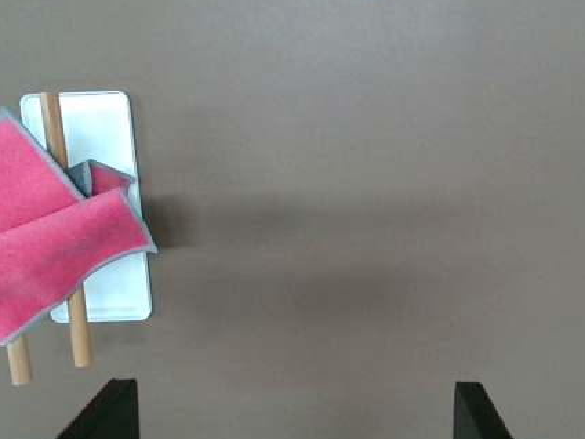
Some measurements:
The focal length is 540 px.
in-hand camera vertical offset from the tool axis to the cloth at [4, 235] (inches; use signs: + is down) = -0.2
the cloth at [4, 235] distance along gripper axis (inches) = 9.6
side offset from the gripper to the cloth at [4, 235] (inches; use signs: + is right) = -9.5
